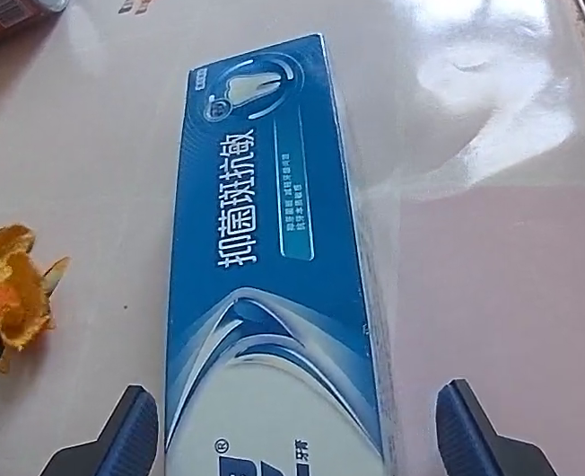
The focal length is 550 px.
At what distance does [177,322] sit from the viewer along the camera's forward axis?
0.123m

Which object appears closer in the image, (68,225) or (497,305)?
(497,305)

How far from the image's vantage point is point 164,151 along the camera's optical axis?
0.201 meters

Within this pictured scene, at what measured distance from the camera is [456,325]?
0.139 m

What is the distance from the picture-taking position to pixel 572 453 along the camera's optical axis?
11.4cm

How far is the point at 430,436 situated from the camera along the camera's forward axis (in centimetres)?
12.5

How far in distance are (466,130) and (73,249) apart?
14.1cm

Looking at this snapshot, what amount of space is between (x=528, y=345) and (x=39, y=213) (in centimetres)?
17.9

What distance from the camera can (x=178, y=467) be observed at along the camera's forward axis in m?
0.104

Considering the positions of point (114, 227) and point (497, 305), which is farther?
point (114, 227)

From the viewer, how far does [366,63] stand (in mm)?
199

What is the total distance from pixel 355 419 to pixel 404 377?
0.125ft

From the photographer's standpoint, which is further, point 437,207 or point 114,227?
point 114,227

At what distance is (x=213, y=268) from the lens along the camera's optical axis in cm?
12.8

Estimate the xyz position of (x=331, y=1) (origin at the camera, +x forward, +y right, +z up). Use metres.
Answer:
(0.225, 0.017, 0.103)

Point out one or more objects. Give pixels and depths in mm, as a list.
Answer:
- long blue toothpaste box (284, 380): 108 mm

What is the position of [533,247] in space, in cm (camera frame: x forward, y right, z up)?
(14.5, 6.8, -0.2)
